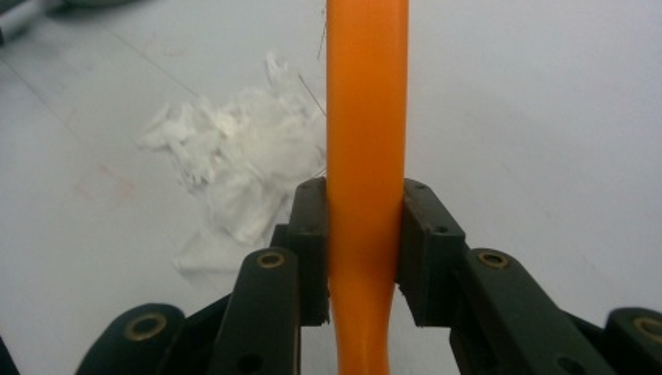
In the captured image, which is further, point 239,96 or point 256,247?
point 239,96

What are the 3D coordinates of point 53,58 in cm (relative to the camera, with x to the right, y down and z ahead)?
(-27.4, -12.7, 33.4)

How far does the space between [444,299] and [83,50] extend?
40.7cm

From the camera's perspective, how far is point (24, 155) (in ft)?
0.906

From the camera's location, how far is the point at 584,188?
206 millimetres

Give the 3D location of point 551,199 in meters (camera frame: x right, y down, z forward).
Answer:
(0.135, 0.007, 0.205)

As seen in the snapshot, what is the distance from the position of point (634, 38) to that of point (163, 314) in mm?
353

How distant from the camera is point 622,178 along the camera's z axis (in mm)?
206

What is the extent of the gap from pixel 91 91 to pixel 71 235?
0.471ft

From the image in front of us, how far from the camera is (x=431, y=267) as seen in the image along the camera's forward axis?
0.248ft

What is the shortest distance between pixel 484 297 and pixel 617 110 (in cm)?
24.8

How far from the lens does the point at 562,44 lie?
10.28 inches

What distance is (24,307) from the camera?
0.214 metres

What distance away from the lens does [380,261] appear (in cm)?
9.4

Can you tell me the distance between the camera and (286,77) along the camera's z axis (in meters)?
0.279

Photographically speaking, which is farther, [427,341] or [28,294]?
[28,294]

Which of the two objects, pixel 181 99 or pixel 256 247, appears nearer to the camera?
pixel 256 247

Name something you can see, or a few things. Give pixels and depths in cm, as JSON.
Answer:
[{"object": "handle", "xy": [367, 135], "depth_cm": 8.8}]
